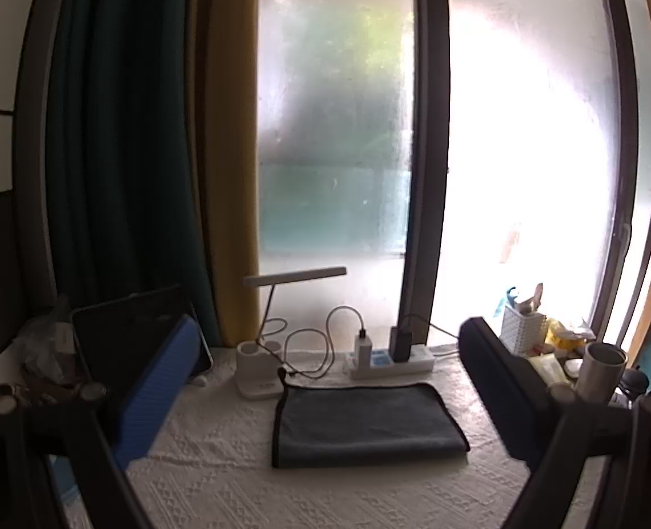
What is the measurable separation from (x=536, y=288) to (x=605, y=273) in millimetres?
558

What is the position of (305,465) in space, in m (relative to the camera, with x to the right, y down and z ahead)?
(-0.029, 0.297, 0.454)

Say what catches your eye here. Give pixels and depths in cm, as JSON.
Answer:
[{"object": "pen holder", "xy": [525, 334], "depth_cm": 70.1}, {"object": "desk lamp", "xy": [271, 349], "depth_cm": 66.2}, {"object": "white textured tablecloth", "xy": [282, 520], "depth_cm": 36.2}, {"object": "tablet", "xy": [123, 343], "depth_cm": 52.2}, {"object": "dark grey towel", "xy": [365, 423], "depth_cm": 55.1}, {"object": "white power strip", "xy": [388, 363], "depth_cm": 70.6}]

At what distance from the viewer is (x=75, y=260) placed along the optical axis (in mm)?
583

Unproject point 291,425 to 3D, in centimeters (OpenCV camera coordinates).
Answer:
(-5.5, 26.7, 53.3)

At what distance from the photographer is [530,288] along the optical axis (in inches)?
28.60

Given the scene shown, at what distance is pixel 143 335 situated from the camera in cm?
55.6

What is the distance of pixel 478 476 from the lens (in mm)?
425

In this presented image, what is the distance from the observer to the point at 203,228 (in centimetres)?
63.1

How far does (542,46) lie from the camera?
0.718 metres

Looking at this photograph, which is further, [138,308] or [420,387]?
[420,387]

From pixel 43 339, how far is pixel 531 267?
120.6 cm

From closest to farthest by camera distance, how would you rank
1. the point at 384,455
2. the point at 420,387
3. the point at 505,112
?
the point at 384,455 → the point at 420,387 → the point at 505,112

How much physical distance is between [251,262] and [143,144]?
30.5 cm

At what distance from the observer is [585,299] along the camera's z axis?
1.028 m

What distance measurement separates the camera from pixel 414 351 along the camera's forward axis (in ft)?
2.455

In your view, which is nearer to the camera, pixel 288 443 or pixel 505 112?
pixel 288 443

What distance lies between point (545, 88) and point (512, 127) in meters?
0.190
